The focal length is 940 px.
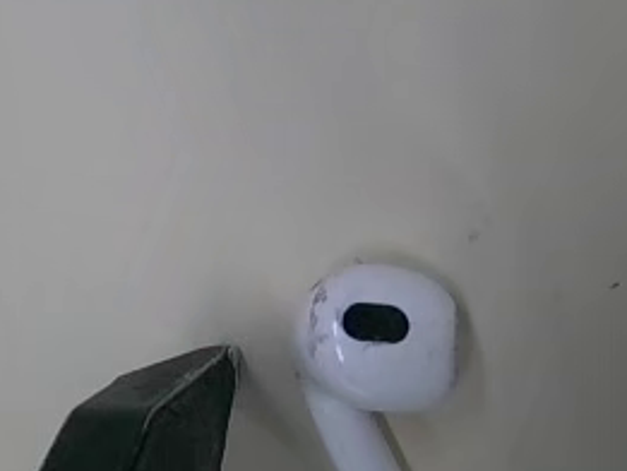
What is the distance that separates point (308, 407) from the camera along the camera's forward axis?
0.103 metres

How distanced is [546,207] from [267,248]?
0.030m

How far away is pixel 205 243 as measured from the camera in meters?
0.102

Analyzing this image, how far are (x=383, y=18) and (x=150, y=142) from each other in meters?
0.028

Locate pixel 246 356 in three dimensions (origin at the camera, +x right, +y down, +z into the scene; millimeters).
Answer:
(-7, 13, 104)

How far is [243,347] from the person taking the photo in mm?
104

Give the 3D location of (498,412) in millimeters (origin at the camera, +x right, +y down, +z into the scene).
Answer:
(20, 19, 101)

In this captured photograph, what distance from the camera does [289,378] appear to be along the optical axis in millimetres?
103

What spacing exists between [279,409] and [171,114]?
0.034 m

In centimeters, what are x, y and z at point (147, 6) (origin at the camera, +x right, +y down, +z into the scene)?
(-1.6, -2.3, 9.8)

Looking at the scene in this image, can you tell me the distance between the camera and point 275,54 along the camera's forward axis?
97mm

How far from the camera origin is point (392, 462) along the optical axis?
0.101 metres

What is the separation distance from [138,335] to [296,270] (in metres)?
0.019

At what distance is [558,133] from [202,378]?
4.3 centimetres

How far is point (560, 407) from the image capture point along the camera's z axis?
0.327 feet

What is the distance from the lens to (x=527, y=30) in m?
0.092

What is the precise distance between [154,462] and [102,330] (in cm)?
3.2

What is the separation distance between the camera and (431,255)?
98mm
